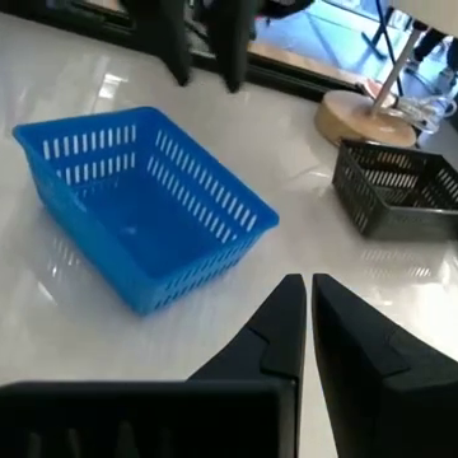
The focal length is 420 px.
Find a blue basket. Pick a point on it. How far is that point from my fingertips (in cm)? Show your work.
Where the fingertips would meet: pixel (319, 301), depth ~ 10.9 cm
Blue basket: pixel (162, 216), depth ~ 33.4 cm
Forward = object depth - fingertip depth = 33.4 - 10.9 = 22.5 cm
Right of the fingertips ~ -10.5 cm
Down from the fingertips ~ -2.9 cm
Total distance = sqrt(forward**2 + right**2 + down**2) = sqrt(22.5**2 + (-10.5)**2 + (-2.9)**2) = 25.0 cm
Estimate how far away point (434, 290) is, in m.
0.39
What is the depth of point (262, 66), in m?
0.65
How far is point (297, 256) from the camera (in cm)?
35.6
